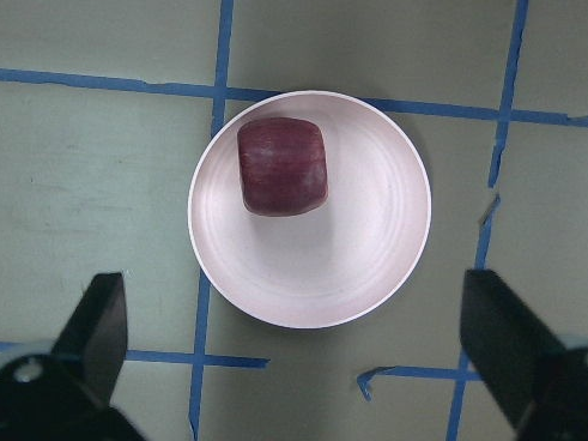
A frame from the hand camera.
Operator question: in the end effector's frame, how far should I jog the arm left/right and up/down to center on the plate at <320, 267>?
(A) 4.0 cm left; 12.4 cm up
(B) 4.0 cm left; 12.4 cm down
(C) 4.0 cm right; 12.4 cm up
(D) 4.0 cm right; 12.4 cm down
D
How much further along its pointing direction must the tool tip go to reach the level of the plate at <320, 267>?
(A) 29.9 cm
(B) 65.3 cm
A
